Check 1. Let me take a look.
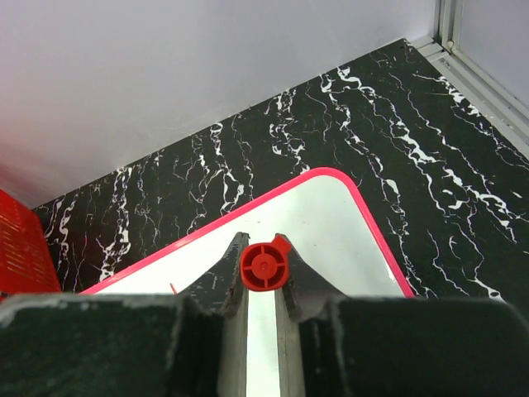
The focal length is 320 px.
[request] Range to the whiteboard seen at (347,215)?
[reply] Around 9.0 in.
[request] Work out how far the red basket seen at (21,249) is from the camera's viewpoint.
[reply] Close to 19.9 in.
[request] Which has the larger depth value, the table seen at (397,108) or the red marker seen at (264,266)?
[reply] The table is the more distant one.
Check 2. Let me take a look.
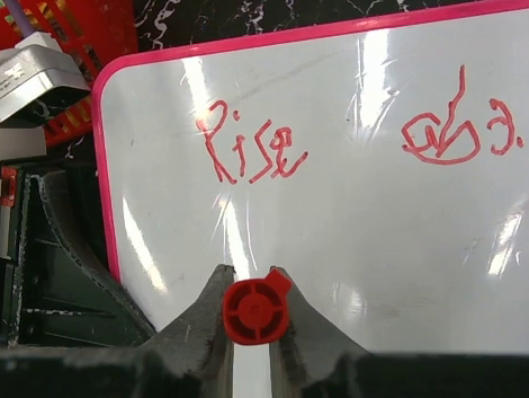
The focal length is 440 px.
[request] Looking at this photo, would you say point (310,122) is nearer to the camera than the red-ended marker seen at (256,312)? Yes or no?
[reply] no
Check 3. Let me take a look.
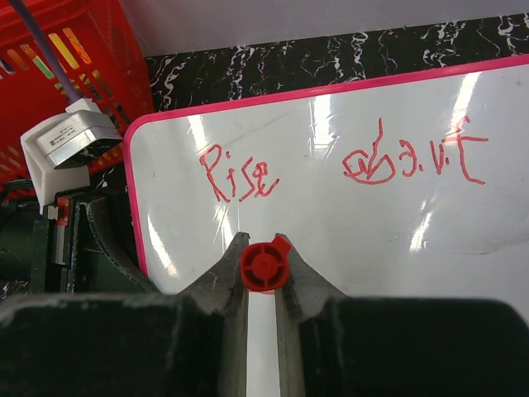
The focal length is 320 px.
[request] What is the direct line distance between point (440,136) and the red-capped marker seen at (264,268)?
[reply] It comes to 6.9 in.
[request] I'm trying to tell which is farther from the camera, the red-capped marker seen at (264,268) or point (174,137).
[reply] The more distant is point (174,137).
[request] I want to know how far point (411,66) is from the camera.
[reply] About 19.4 in.
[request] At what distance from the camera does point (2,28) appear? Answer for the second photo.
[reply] Around 15.0 in.
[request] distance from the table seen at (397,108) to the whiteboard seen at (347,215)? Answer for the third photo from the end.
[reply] Best guess: 13.0 in.
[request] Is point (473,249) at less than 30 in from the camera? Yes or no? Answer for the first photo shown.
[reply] yes
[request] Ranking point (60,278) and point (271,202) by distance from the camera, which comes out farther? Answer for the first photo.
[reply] The more distant is point (60,278).
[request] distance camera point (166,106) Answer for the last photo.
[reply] 22.5 in, roughly.
